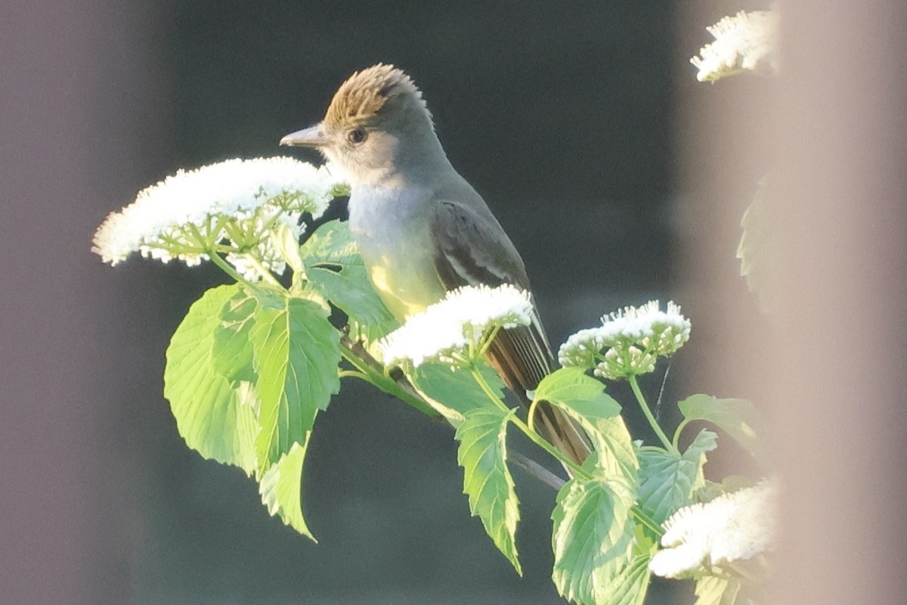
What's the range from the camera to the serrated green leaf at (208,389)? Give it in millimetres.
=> 569
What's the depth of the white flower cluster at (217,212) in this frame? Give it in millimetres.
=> 527
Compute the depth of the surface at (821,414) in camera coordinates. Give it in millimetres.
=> 406
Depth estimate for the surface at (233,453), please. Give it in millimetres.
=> 579
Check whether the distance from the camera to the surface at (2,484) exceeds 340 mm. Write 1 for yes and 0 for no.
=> 1
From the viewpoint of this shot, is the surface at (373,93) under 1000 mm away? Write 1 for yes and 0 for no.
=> 1
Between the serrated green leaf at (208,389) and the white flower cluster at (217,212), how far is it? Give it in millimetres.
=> 75
